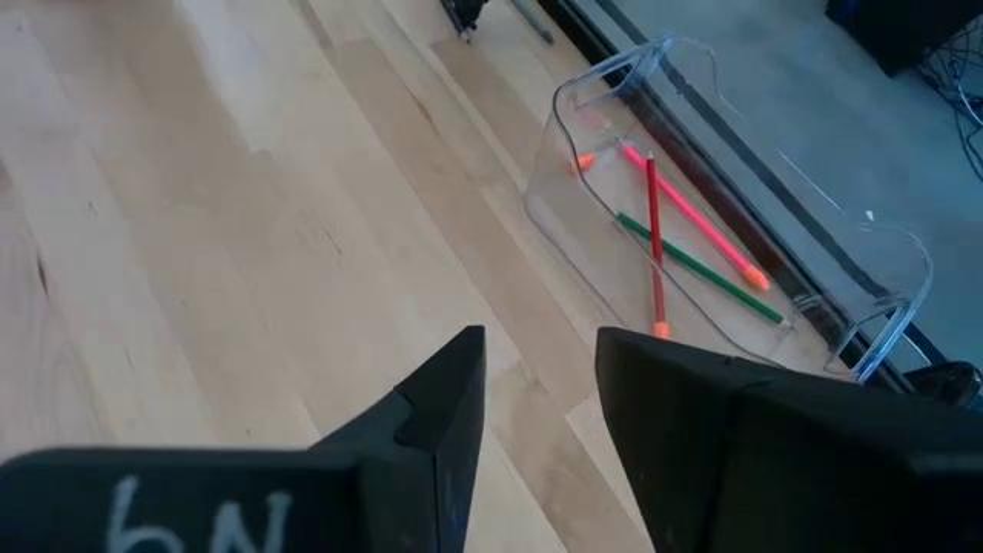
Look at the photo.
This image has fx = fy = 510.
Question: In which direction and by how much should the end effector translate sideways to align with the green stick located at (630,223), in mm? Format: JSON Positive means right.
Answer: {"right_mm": 105}

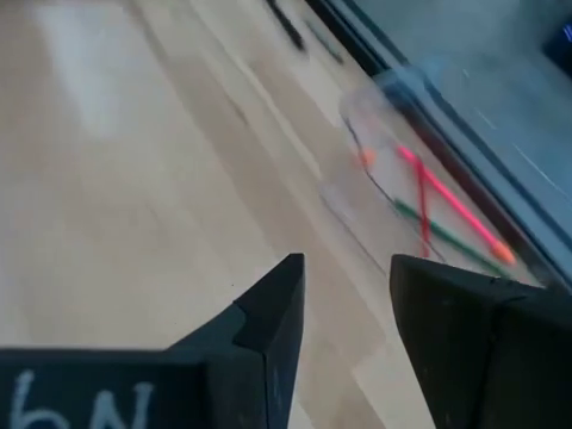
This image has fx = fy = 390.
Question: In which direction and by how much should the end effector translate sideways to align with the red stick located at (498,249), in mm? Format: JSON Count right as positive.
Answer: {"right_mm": 189}

